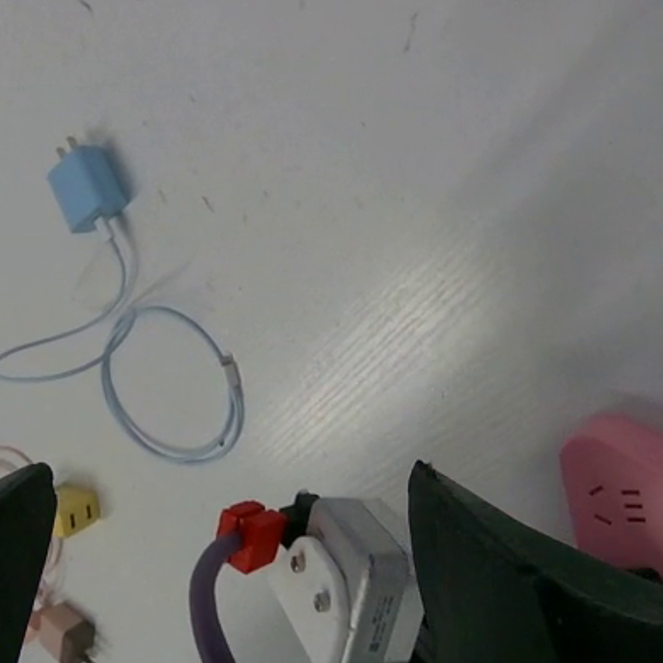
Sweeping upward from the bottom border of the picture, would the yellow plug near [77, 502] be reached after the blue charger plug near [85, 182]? no
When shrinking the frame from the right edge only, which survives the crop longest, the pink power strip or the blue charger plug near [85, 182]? the blue charger plug
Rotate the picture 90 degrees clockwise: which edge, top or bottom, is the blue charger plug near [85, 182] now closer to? top
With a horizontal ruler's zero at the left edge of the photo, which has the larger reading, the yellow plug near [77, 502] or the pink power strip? the pink power strip
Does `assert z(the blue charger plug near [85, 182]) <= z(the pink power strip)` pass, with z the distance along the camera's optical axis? no
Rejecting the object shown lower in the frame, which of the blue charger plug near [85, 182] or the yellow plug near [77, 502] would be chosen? the blue charger plug
